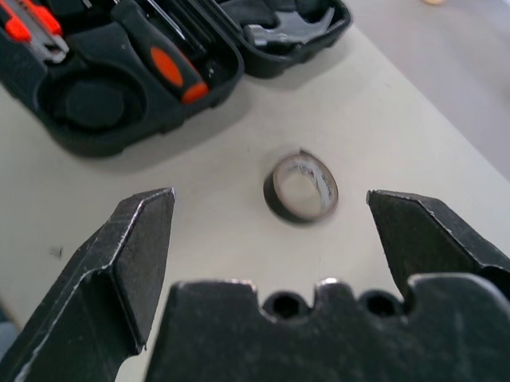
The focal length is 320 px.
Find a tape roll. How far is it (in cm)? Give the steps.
Pixel: (304, 163)
Endpoints: (276, 165), (327, 216)
Size in the image = √((327 - 276)² + (216 - 165)²) = 72 px
Real size ≈ 5.1 cm
Distance = focal length · real size / size in the image = 320 · 5.1 / 72 = 22.7 cm
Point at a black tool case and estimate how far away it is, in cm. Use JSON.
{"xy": [100, 101], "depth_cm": 19.4}
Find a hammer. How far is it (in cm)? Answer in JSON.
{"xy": [292, 29], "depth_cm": 27.7}
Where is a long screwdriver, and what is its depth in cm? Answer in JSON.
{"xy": [156, 49], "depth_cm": 22.0}
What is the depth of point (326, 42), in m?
0.292
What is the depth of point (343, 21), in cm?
30.2
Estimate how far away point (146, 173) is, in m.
0.200
